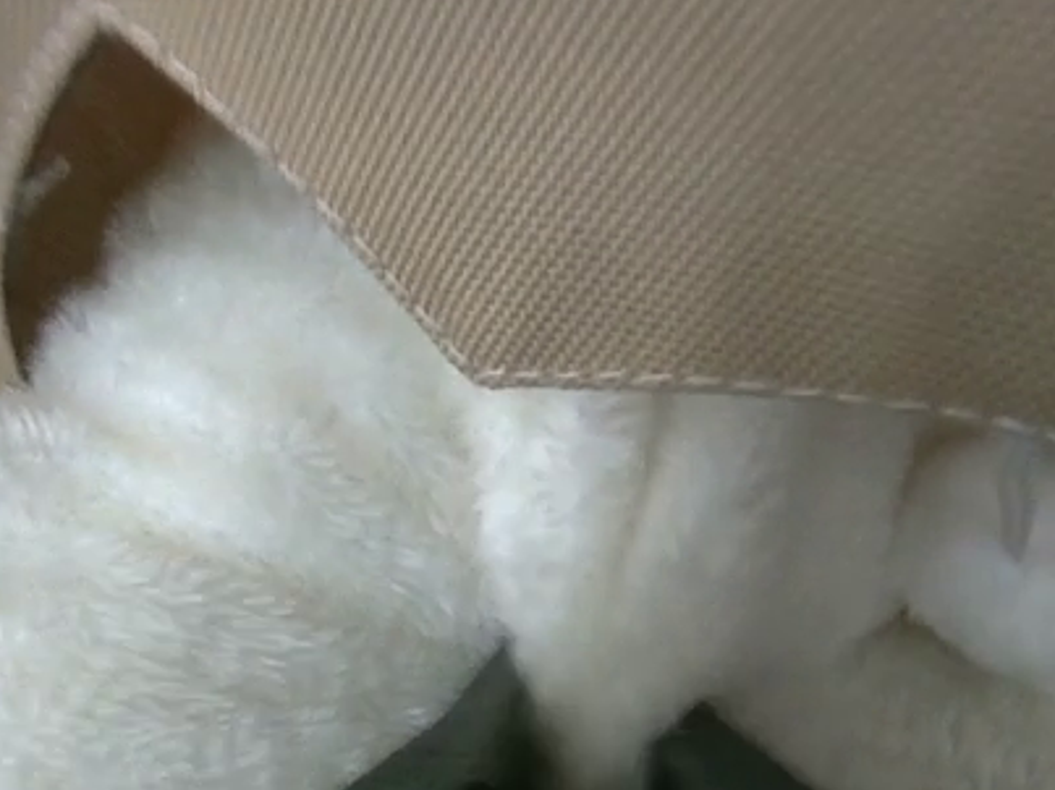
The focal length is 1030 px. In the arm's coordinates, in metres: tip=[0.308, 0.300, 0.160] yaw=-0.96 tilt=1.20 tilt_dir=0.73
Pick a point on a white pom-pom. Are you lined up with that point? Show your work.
White pom-pom: at (1040, 553)
Where the gripper would land if lowered vertically: (576, 665)
Offset right in the picture ~ 0.061 m
Offset up in the picture ~ 0.006 m
Picture right, in the arm's axes = (cos(yaw), sin(yaw)) = (cos(-0.96), sin(-0.96)) = (0.574, -0.819)
Picture up, in the arm's axes = (-sin(yaw), cos(yaw)) = (0.819, 0.574)
Move = offset right * picture right + offset up * picture up = 0.061 * (0.574, -0.819) + 0.006 * (0.819, 0.574) = (0.040, -0.047) m
Goal = tip + move = (0.308, 0.300) + (0.040, -0.047) = (0.348, 0.253) m
Distance to move = sqrt(0.040**2 + (-0.047)**2) = 0.062 m
Lined up (within 0.02 m)? 0.062 >= 0.02, so no
